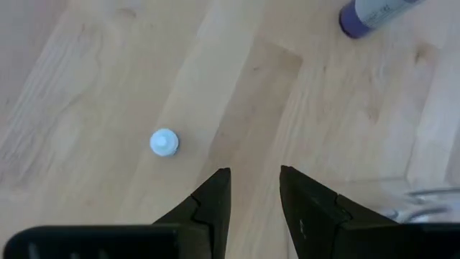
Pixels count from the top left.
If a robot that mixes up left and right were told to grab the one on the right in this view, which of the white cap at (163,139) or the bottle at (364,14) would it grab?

the white cap

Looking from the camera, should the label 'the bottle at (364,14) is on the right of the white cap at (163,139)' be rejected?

no

